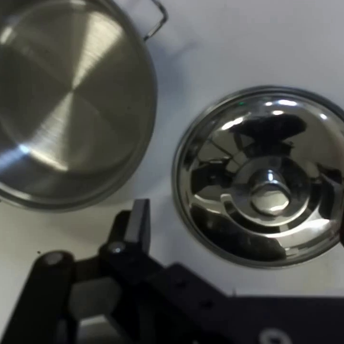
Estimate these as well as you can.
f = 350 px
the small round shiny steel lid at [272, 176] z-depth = 16.9 centimeters.
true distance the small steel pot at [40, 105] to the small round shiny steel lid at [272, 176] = 12.3 centimeters.
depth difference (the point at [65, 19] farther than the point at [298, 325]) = 8.1 centimeters.
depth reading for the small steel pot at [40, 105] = 18.2 centimeters.
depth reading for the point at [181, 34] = 16.1 centimeters.
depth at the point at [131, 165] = 15.0 centimeters.
